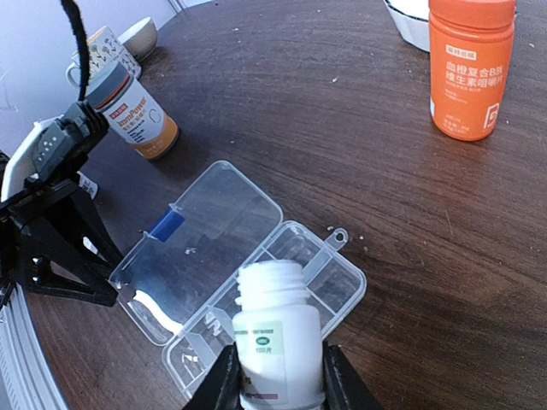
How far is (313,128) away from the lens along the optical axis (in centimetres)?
23.4

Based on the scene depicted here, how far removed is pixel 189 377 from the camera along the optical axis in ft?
0.54

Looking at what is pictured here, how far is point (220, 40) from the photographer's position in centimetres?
40.8

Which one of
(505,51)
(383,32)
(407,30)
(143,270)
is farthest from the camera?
(383,32)

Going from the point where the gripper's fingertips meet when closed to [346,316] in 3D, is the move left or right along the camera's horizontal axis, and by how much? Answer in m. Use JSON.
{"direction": "right", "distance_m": 0.037}

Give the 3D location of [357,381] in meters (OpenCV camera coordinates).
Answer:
(0.022, 0.049, 0.067)

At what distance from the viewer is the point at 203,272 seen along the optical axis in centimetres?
20.4

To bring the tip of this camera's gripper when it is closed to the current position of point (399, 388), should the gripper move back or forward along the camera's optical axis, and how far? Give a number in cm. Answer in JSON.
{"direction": "forward", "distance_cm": 3.0}

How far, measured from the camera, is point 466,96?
14.3 cm

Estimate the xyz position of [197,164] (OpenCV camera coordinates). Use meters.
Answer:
(-0.075, -0.037, 0.266)

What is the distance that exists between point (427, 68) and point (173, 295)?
0.29 meters

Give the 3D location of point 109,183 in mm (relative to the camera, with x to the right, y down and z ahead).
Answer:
(-208, -25, 319)

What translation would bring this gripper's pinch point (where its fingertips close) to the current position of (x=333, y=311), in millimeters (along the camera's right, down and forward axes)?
(30, 7, 62)

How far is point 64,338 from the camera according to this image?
0.739 ft

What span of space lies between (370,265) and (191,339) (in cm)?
12.7

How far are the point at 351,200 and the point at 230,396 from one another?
14.7cm

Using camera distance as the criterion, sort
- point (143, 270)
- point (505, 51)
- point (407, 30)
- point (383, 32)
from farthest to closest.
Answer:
point (383, 32) → point (407, 30) → point (143, 270) → point (505, 51)

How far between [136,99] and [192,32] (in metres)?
0.34

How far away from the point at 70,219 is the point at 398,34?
36.0 centimetres

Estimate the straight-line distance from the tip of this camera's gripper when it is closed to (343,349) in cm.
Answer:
6.8

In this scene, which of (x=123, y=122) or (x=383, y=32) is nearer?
(x=123, y=122)

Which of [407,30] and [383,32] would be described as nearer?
[407,30]

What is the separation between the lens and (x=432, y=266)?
0.486ft

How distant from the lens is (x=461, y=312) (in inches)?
5.07

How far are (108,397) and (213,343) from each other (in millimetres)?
123

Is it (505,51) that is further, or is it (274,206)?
(274,206)

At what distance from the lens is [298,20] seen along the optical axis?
0.35 m
